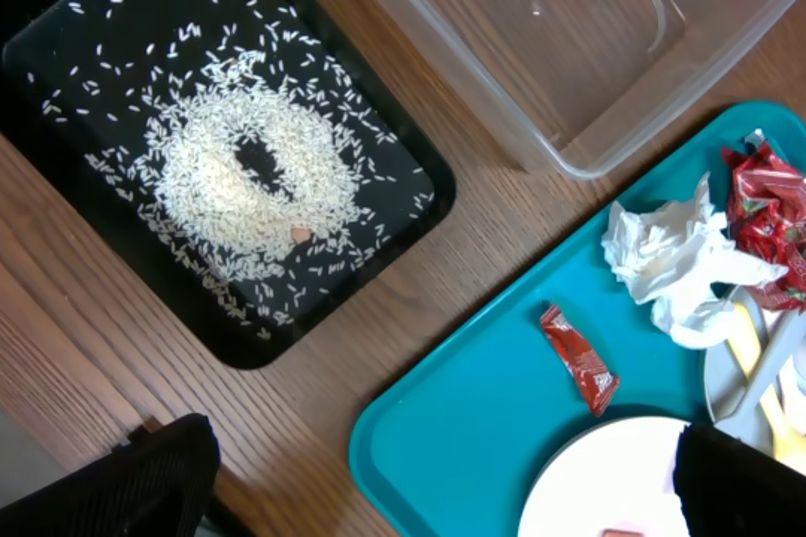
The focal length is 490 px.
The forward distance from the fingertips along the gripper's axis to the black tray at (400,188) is 25.4 centimeters.
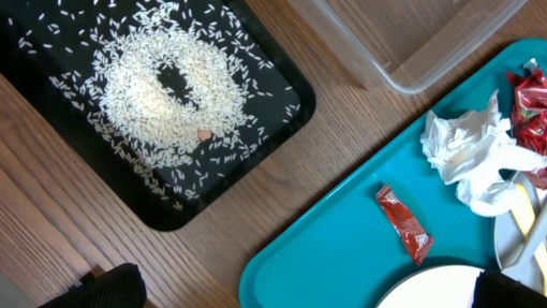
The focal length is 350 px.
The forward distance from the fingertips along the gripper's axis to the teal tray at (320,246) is 20.9 centimeters.
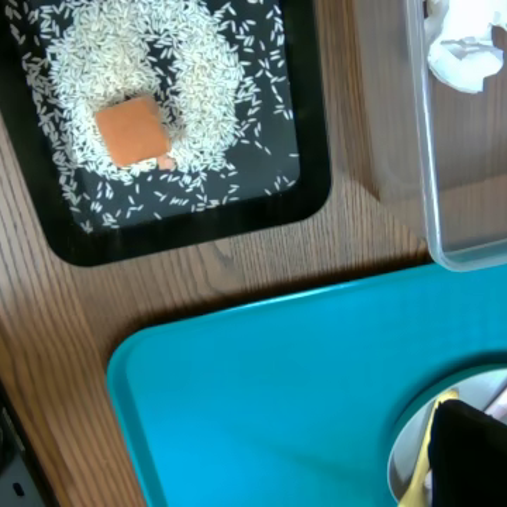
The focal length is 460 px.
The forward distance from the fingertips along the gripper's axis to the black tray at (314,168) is 24.4 centimeters.
